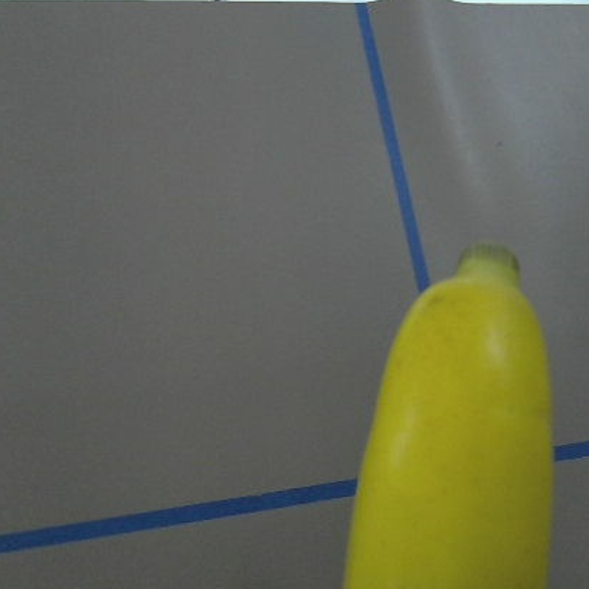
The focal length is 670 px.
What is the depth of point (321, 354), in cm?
45.7
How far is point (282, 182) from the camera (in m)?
0.506
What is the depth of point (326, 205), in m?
0.502
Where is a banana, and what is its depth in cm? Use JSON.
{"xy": [450, 536], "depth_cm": 10.6}
